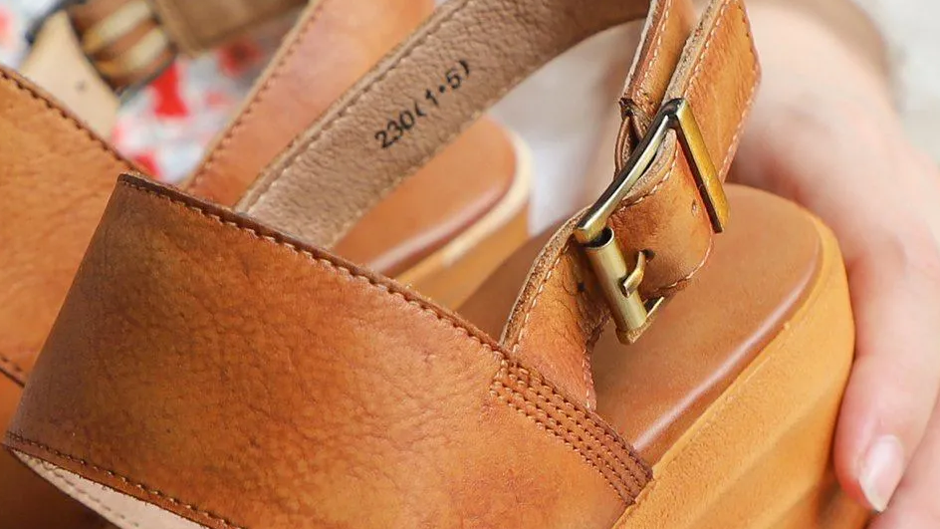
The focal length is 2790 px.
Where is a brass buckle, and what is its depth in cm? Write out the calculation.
Position in the image: (625, 185)
Edge pixels: (615, 335), (689, 106)
Size in pixels = √((689 − 615)² + (335 − 106)²) = 241 px
Actual size ≈ 3.2 cm
Depth = focal length × actual size ÷ size in pixels = 2790 × 3.2 ÷ 241 = 37.0 cm
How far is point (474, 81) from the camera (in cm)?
42.8
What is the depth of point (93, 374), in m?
0.362
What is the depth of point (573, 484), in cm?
36.6
